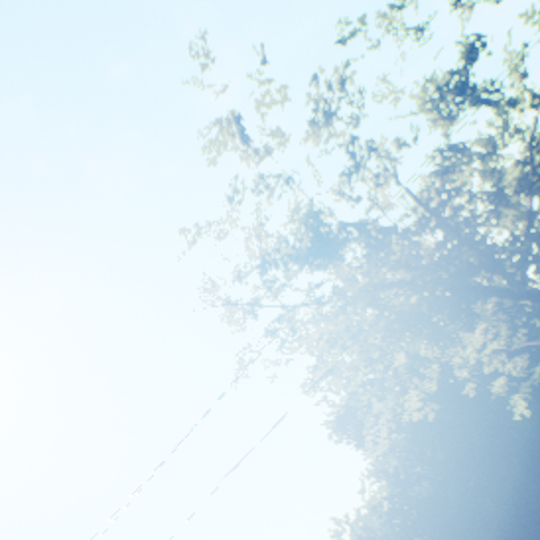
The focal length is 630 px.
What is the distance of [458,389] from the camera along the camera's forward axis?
144 ft

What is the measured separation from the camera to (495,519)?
37.1 meters

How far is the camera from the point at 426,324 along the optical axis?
66.3 ft

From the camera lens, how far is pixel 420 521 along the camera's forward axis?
39780 mm

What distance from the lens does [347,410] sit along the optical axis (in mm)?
49856

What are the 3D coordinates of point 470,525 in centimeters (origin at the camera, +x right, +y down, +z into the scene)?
(1195, 1558, 3721)

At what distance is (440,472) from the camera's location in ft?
128

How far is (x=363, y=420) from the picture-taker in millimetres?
44318

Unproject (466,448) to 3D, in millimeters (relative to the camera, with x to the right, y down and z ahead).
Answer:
(11533, 10999, 37900)

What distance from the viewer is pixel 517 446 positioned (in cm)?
4228

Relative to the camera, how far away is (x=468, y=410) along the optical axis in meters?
42.6

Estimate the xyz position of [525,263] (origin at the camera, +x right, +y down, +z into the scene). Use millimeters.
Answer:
(6213, 148, 17153)
